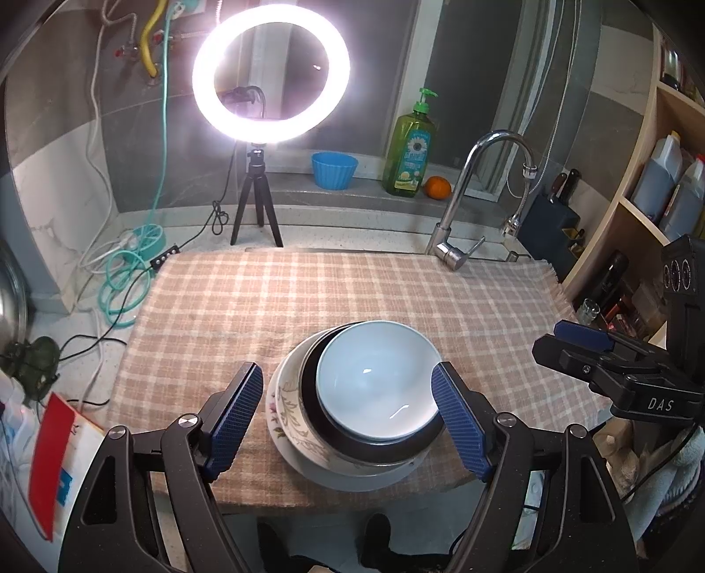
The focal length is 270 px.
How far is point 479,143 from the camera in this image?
0.396 m

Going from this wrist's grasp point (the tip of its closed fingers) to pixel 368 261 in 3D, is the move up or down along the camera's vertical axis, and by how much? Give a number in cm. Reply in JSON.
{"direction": "up", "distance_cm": 9.5}

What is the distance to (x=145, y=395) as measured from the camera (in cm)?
26.2

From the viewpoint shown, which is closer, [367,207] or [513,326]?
[513,326]

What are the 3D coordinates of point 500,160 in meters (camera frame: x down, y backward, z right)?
(-0.434, -0.712, 0.501)

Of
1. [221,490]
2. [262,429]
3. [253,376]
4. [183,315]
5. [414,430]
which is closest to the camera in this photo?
[253,376]

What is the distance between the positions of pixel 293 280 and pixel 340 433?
0.304 metres

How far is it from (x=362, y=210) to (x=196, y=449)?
0.629 metres

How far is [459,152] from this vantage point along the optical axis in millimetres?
718

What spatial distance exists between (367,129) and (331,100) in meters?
0.272

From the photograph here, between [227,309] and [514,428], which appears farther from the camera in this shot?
[227,309]

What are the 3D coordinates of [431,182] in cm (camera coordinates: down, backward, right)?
(-29.0, -65.3, 22.1)

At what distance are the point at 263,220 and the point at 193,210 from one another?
18.1 centimetres

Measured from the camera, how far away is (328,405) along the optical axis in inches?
7.81

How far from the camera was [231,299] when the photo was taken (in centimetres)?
40.0

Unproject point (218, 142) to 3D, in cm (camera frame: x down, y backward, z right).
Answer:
(-32.0, -46.6, -27.7)

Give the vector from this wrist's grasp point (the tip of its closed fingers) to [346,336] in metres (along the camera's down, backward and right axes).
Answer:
(0.005, -0.110, -0.002)

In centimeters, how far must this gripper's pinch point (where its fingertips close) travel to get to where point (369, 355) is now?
11.4

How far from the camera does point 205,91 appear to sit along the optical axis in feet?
0.967

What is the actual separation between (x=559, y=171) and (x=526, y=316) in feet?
1.668

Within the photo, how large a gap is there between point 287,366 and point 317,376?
83 millimetres

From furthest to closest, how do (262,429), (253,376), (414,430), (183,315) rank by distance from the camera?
(183,315)
(262,429)
(414,430)
(253,376)

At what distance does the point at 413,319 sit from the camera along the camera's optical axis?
43.1 cm

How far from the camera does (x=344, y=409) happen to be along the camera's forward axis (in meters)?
0.200

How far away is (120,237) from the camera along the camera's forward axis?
504 mm

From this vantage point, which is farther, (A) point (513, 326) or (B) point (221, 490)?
(A) point (513, 326)

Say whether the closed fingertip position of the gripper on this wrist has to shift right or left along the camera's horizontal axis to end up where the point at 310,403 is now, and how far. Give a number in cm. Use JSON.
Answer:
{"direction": "left", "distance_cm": 3.0}
